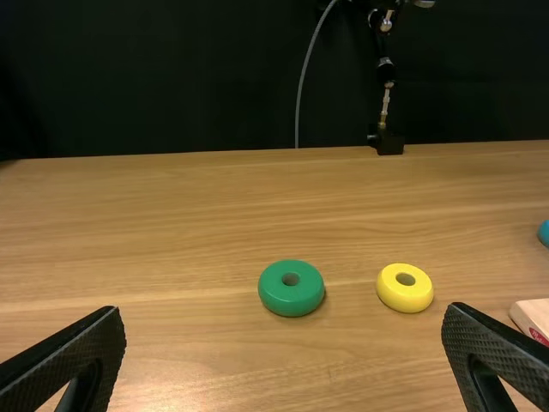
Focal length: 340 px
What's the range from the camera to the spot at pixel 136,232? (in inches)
15.3 inches.
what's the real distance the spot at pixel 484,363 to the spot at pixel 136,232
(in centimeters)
It comes to 38.2 centimeters.
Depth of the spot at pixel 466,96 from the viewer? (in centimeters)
69.8 centimeters.
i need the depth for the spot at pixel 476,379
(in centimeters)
The spot at pixel 476,379 sits about 6.8 centimeters away.
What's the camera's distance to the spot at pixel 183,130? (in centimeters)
That's 66.5 centimeters.
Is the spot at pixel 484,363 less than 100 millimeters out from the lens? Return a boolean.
true
